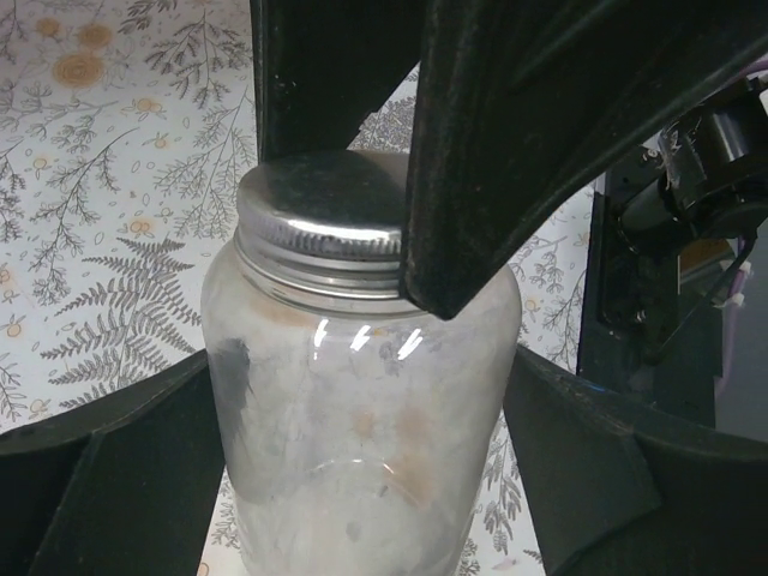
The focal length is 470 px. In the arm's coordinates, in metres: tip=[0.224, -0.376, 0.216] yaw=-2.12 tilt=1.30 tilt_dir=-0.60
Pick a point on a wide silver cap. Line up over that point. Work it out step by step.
Wide silver cap: at (323, 221)
Where the gripper would land: (370, 349)
Error right in the picture ≈ -0.020 m
Error up in the picture ≈ -0.003 m
Picture right, in the arm's axes = (cos(yaw), sin(yaw)) = (cos(-2.12), sin(-2.12)) = (-0.522, -0.853)
Picture up, in the arm's axes = (-sin(yaw), cos(yaw)) = (0.853, -0.522)
Move = error right * picture right + error up * picture up = -0.020 * (-0.522, -0.853) + (-0.003) * (0.853, -0.522) = (0.008, 0.019) m
New position = tip + move = (0.224, -0.376) + (0.008, 0.019) = (0.232, -0.357) m
Length of the move = sqrt(0.008^2 + 0.019^2) = 0.021 m
Lined up already (within 0.02 m)? 0.021 >= 0.02, so no
